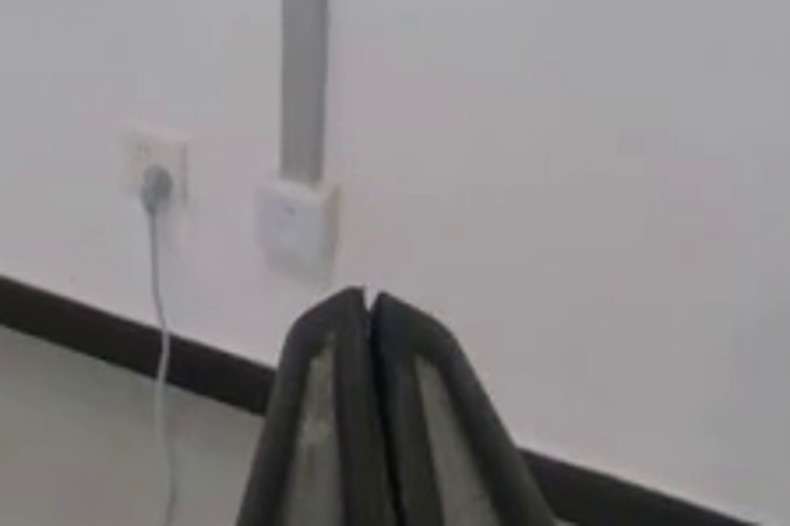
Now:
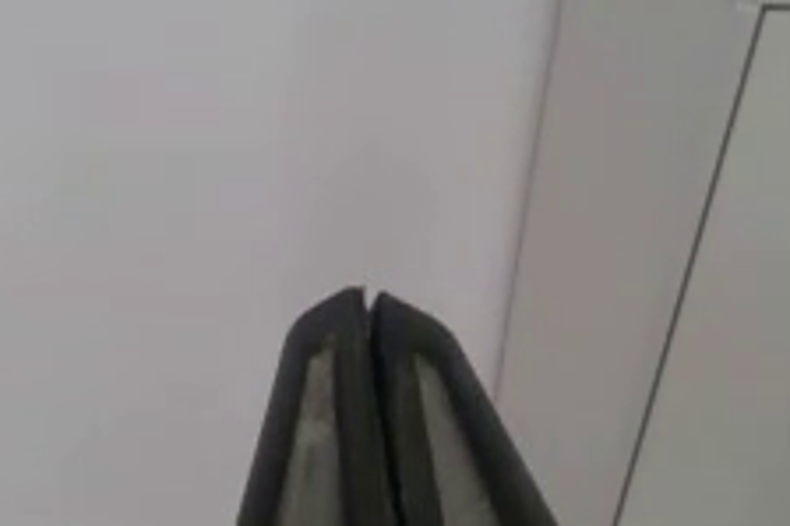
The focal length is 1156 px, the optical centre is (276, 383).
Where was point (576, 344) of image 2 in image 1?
out of view
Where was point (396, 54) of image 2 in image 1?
out of view
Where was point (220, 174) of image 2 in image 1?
[763, 50]
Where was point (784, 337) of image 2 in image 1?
out of view
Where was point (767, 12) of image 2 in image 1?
out of view
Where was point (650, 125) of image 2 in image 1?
out of view
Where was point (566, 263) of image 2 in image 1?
out of view
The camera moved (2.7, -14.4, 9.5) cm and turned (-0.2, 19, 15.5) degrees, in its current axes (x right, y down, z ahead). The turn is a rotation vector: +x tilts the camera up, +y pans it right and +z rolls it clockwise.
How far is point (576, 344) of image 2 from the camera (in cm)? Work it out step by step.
Match in image 1: out of view, so can't triangulate
Estimated depth ≈ 65.0 cm
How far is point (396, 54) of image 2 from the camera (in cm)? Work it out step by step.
Match in image 1: out of view, so can't triangulate
Estimated depth ≈ 71.0 cm
